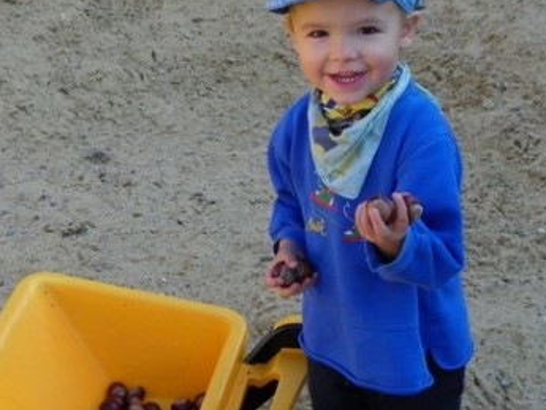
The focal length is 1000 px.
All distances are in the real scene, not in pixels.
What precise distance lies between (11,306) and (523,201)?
1700 millimetres

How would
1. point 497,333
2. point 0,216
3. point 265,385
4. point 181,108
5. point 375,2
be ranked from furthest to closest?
point 181,108
point 0,216
point 497,333
point 265,385
point 375,2

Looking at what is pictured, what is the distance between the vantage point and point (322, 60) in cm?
150

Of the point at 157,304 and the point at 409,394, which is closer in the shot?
the point at 409,394

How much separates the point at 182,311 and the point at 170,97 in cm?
179

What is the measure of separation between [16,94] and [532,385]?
7.38 feet

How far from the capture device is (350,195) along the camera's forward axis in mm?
1558

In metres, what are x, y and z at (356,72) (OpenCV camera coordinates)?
(0.12, -0.20, 1.49)

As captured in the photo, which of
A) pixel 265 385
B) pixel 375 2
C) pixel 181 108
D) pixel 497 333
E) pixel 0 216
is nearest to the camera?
pixel 375 2

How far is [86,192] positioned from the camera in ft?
10.7

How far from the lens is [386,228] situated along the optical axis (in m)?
1.33

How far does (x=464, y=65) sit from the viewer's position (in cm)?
381

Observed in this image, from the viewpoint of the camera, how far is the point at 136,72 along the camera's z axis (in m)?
3.94

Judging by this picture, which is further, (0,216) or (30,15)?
(30,15)

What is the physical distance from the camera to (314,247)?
1.69m

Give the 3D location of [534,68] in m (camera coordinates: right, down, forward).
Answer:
(0.95, -0.49, 3.66)

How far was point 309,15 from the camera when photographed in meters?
1.49

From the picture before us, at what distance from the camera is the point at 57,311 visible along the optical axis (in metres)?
2.21

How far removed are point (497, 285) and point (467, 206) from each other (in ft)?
1.51

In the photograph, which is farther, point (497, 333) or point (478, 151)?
point (478, 151)

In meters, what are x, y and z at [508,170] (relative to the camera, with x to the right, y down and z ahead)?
(0.78, -0.11, 3.30)

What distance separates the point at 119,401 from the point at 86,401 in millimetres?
76

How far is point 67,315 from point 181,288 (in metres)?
0.62
